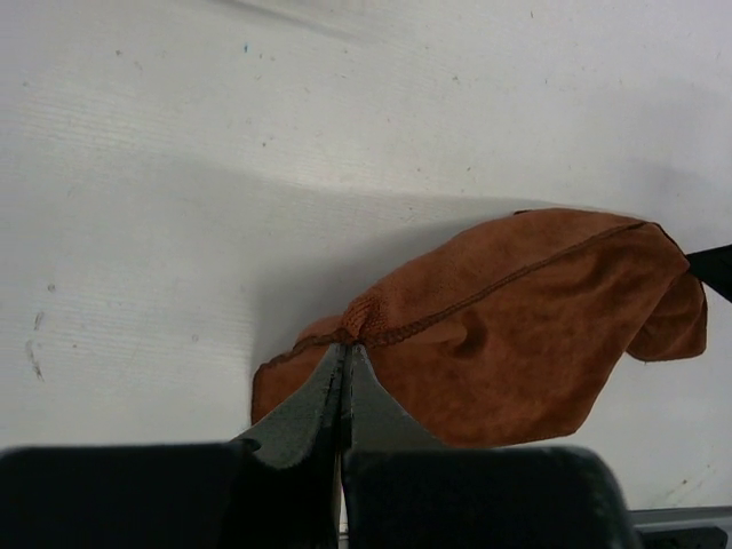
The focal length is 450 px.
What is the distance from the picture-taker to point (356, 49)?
32.1 cm

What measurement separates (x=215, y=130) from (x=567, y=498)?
315 mm

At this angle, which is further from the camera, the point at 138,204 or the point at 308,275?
the point at 308,275

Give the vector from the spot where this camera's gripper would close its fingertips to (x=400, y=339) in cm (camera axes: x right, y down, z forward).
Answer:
(2.9, 2.2, 19.5)

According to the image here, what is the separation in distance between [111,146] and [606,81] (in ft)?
1.318

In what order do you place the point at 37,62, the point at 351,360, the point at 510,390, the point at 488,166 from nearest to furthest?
the point at 351,360 → the point at 37,62 → the point at 488,166 → the point at 510,390

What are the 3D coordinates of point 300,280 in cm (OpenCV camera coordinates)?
(-5.4, 0.2, 33.1)

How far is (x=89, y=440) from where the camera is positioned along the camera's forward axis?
0.987 ft

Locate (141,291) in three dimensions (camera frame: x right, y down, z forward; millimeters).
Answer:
(-156, 9, 298)

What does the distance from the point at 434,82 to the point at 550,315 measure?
219mm

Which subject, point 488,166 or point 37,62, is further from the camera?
point 488,166

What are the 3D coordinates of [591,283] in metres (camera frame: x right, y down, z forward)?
(0.195, 0.004, 0.396)

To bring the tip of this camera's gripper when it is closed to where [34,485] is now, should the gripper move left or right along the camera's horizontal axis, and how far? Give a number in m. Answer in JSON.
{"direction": "left", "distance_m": 0.016}

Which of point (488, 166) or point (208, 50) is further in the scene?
point (488, 166)

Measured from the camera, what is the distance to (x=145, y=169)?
0.948ft

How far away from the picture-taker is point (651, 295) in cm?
40.3

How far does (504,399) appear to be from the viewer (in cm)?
39.6

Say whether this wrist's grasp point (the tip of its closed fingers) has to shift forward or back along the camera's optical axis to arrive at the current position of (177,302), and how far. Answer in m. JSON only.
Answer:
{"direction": "forward", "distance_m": 0.158}

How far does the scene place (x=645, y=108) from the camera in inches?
16.18

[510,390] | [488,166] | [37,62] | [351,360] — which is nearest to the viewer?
[351,360]

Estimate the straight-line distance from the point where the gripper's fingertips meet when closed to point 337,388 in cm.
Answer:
4.2

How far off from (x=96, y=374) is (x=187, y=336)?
62 mm

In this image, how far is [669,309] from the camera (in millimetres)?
419

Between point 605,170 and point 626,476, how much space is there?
320mm

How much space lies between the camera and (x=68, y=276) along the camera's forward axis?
0.929 feet

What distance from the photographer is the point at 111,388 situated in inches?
11.82

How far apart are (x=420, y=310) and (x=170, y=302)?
178 millimetres
